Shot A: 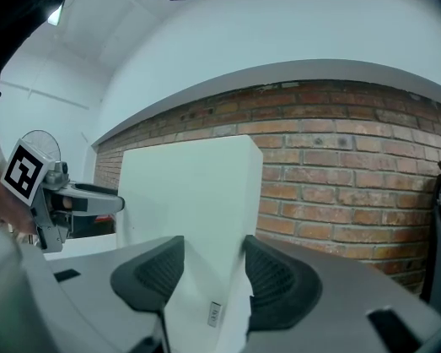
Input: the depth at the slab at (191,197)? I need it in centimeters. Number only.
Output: 11.3
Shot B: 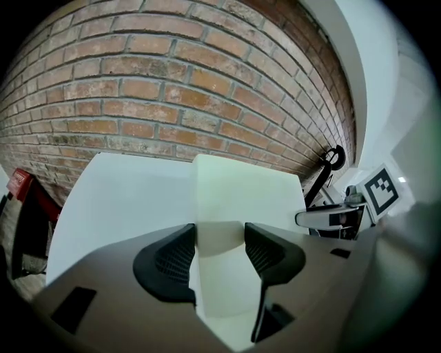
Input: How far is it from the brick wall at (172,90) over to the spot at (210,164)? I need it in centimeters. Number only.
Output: 26.3
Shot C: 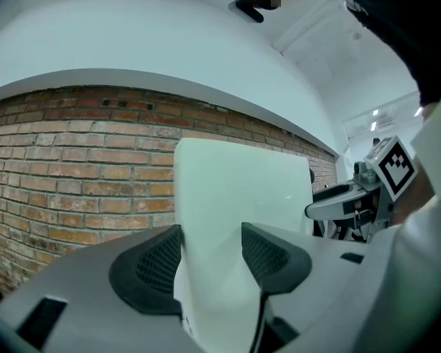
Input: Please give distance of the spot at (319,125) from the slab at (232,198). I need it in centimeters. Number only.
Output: 176.9
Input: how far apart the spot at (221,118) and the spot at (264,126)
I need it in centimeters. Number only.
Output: 34.8
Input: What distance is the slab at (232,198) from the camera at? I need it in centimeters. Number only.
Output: 10.9
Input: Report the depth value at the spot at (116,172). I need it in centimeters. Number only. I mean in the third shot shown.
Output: 34.2
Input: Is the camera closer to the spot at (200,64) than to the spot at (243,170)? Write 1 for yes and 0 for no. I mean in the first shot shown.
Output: 0
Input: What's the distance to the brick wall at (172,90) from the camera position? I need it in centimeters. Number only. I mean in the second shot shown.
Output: 21.6
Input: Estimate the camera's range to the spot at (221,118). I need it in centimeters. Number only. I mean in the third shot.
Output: 60.1
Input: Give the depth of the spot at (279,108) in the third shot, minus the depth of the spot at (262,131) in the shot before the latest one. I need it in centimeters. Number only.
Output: 30.3
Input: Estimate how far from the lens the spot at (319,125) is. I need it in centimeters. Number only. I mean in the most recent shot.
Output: 120.5
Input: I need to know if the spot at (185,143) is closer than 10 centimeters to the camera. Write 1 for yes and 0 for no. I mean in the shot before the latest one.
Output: 0
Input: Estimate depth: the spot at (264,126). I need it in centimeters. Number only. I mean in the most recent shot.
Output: 77.9
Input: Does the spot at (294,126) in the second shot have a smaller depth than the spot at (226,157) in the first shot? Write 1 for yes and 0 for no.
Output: 0
